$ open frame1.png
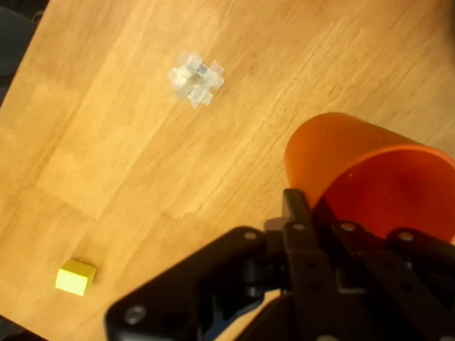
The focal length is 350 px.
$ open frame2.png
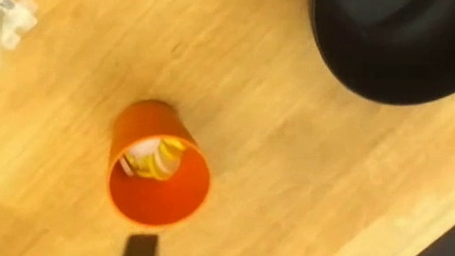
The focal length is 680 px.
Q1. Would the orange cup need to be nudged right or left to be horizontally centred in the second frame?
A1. right

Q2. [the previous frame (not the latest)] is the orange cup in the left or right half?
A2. right

